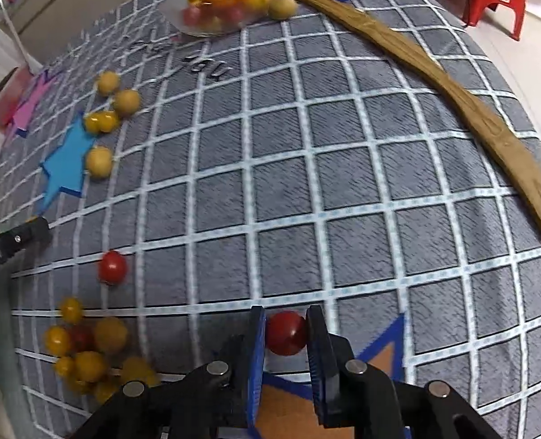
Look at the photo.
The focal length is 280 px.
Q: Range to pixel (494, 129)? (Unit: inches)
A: 5.3 inches from the camera.
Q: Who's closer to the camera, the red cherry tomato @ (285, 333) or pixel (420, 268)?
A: The red cherry tomato @ (285, 333) is closer to the camera.
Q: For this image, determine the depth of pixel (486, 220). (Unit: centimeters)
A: It's 12.6 centimeters away.
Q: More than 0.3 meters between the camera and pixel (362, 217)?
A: nope
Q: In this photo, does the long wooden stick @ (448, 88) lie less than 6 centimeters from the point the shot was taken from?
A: nope
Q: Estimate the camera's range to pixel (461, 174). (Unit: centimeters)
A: It's about 13.9 centimeters away.
